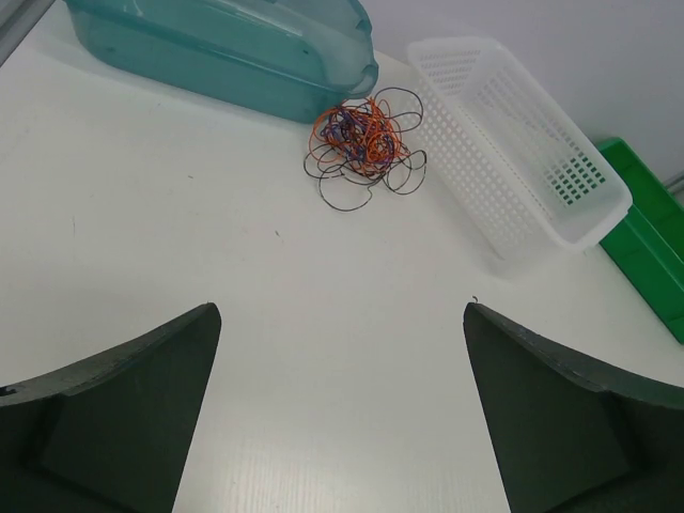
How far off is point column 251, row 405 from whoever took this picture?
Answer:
355 mm
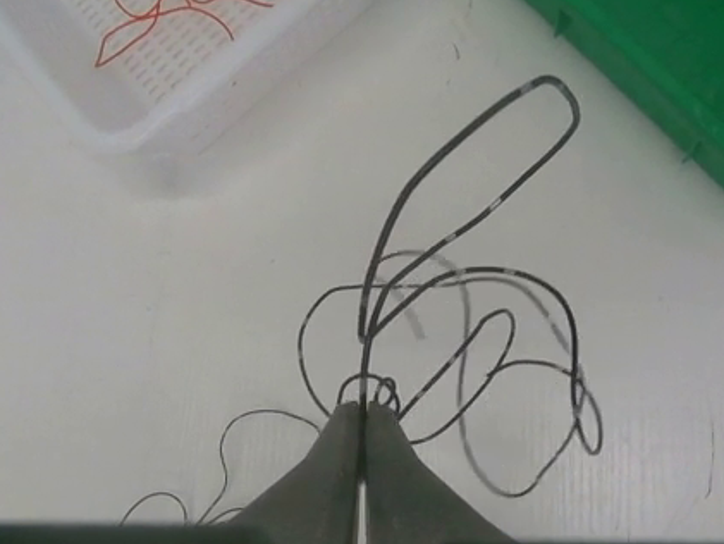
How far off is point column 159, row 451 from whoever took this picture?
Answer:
465 mm
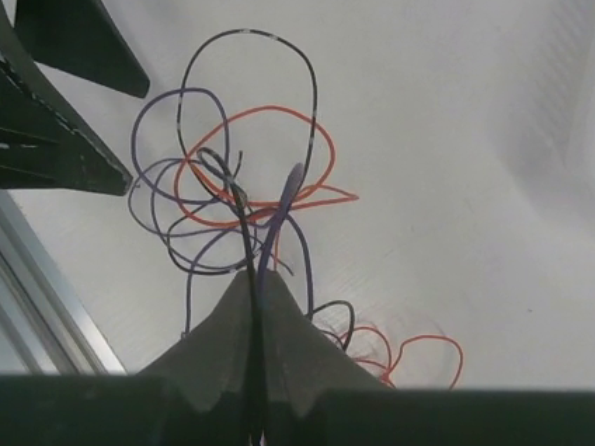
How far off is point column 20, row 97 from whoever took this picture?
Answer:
205 mm
